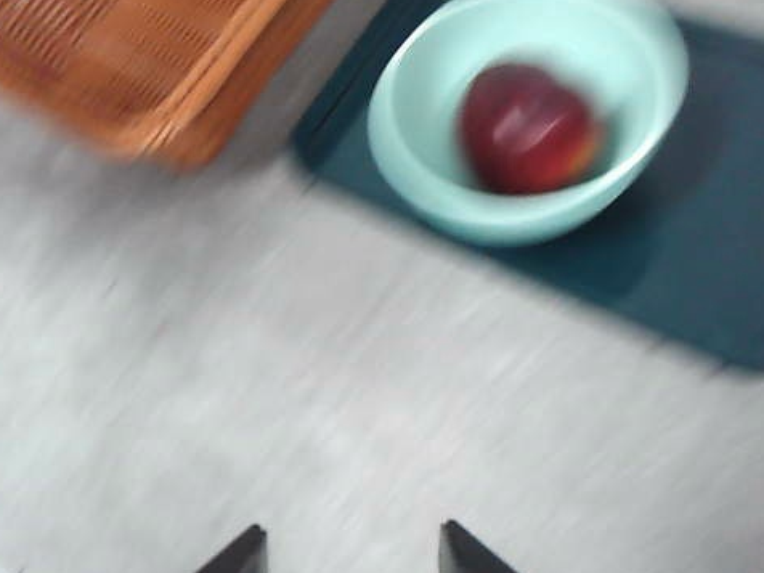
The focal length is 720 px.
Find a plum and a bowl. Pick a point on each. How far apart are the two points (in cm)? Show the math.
Plum: at (525, 127), depth ~ 29.3 cm
Bowl: at (419, 127), depth ~ 33.3 cm
Difference across the image ~ 4.1 cm
Depth difference = 33.3 - 29.3 = 4.0 cm
Total distance = sqrt(difference across the image**2 + depth difference**2) = sqrt(4.1**2 + 4.0**2) = 5.7 cm
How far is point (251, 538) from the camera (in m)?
0.12
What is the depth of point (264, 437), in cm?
33.7
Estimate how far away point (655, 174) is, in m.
0.33
